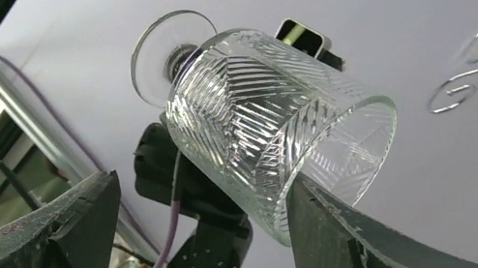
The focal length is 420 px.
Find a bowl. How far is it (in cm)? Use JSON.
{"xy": [278, 124], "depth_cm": 13.9}
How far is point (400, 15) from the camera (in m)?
0.603
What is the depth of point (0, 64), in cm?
82.6
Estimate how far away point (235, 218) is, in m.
0.412
